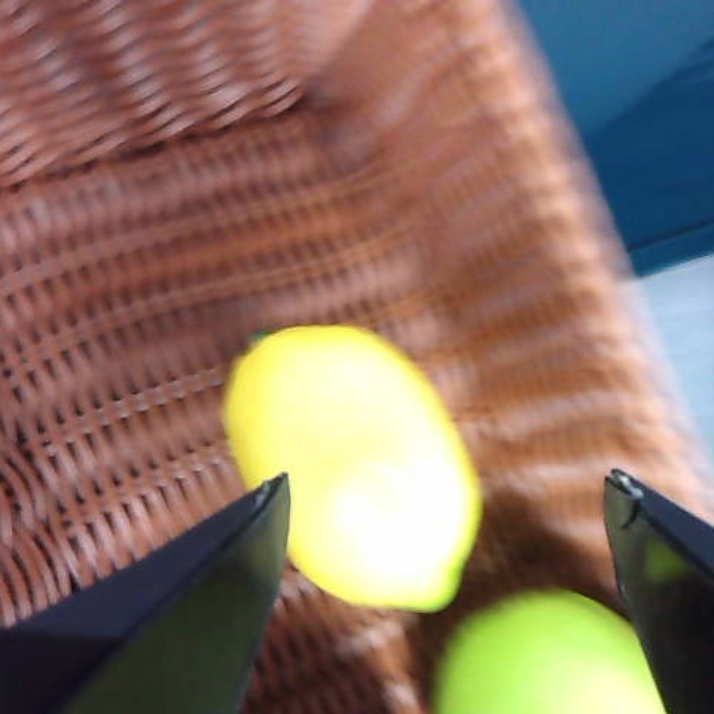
Q: How much should the hand move up or down, in its own frame, to line up with the green apple at pixel <551, 656>?
A: down by 5.3 centimeters
Q: Check whether the end effector's approach axis comes within 1.2 centimeters of the yellow lemon at pixel <356, 467>. (Y/N)
A: N
Q: distance left right from fingers to the green apple at pixel <551, 656>?
A: right by 2.4 centimeters
Q: Is the yellow lemon at pixel <356, 467> still farther away than 4 centimeters along the line the tool tip is pointing? (Y/N)
A: N
Q: How far away does the green apple at pixel <551, 656> sit from the point where this was shot?
A: 16.3 centimeters
